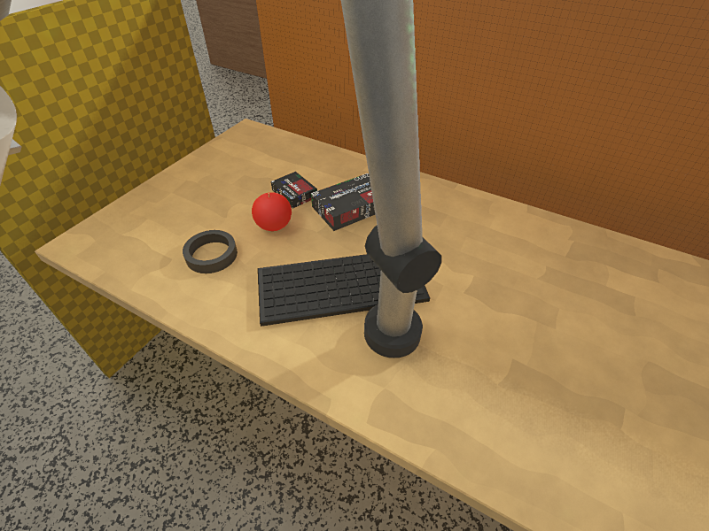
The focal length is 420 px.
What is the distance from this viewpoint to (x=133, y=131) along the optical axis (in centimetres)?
110.6

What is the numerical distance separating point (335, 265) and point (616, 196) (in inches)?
27.39

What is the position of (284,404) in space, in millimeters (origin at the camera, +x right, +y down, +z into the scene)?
(-219, 434, 1290)

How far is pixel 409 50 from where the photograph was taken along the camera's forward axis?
1.099 ft

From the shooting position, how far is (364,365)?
0.66 metres

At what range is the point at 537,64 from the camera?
88.2cm

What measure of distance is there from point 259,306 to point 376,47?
0.50 meters

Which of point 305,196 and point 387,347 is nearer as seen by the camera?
point 387,347

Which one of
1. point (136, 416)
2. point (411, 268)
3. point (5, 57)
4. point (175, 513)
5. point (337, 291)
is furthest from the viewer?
point (136, 416)

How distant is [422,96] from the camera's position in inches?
41.58

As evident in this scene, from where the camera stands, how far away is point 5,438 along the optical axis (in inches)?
47.69

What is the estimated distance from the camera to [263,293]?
74.0 cm

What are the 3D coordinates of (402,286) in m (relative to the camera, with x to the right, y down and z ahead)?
(0.063, 0.027, 0.540)

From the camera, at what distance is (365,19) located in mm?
310

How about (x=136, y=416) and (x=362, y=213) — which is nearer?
(x=362, y=213)

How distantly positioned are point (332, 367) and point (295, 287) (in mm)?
172

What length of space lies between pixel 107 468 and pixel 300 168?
98.8cm
